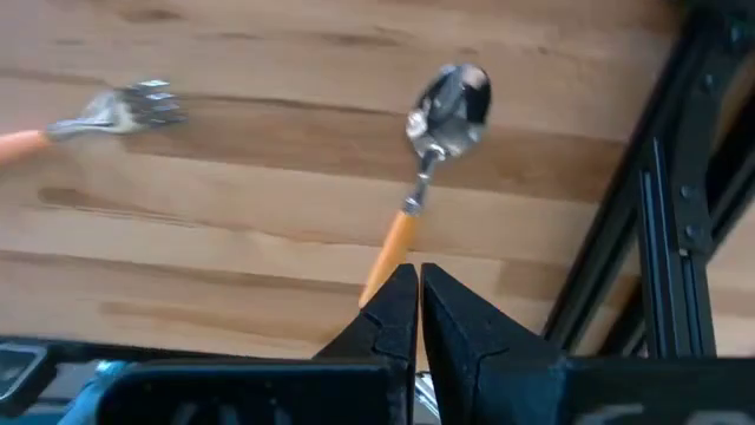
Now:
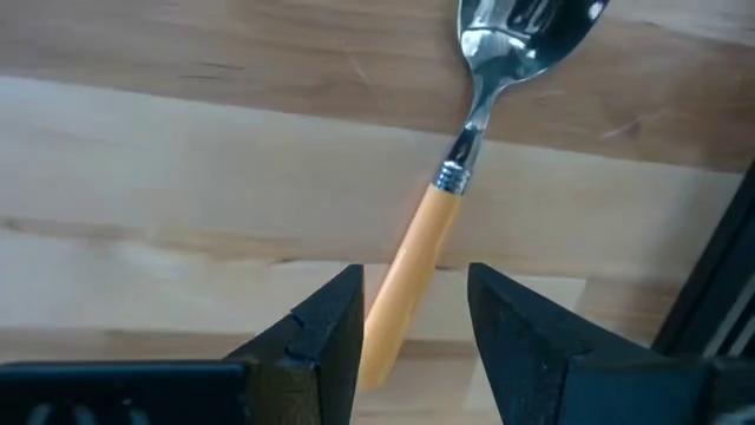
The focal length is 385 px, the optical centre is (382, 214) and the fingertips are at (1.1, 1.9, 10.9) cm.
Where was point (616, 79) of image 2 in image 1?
[505, 154]
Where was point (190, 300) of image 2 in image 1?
[282, 260]
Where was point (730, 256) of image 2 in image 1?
[592, 252]
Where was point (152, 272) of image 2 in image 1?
[264, 246]
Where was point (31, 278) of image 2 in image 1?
[208, 246]
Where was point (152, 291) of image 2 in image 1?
[264, 255]
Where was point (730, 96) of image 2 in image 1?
[579, 162]
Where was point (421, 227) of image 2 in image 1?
[396, 233]
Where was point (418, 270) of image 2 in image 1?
[395, 254]
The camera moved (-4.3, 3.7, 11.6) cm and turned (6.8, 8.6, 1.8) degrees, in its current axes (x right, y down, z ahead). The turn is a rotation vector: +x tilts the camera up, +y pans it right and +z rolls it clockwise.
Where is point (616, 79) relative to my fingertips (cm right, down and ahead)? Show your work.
Match in image 1: (505, 154)
Lens distortion: small
Without the rotation = (505, 154) rotated by (-6.8, -8.6, -1.8) degrees = (442, 199)
Shift in x = 442 - 616 = -174 px
Pixels from centre = 442 - 382 = 60 px
Depth = (focal length * move right - pixels from centre * move ahead) / shift = (385 * (-4.3) - 60 * 11.6) / (-174) = (-1655.5 - 696) / (-174) = -2351.5 / (-174) = 13.5 cm
Right of the camera = (x - centre x) * depth / focal length = (616 - 382) * 13.5 / 385 = 8.2 cm
Down from the camera = (y - centre y) * depth / focal length = (79 - 214) * 13.5 / 385 = -4.7 cm
Offset = (right, down, depth) - fingertips = (8.2, -4.7, 13.5) - (1.1, 1.9, 10.9) = (7.1, -6.6, 2.6) cm
Between the fingers? no
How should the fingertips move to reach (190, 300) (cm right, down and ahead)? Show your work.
Match in image 1: (282, 260)
Lens distortion: small, but the point shifts too little to triangulate reliably
Depth by eye: about 14.5 cm
Right of the camera = (x - centre x) * depth / focal length = (190 - 382) * 14.5 / 385 = -7.2 cm
Down from the camera = (y - centre y) * depth / focal length = (300 - 214) * 14.5 / 385 = 3.2 cm
Offset = (right, down, depth) - fingertips = (-7.2, 3.2, 14.5) - (1.1, 1.9, 10.9) = (-8.3, 1.3, 3.6) cm
Between the fingers? no
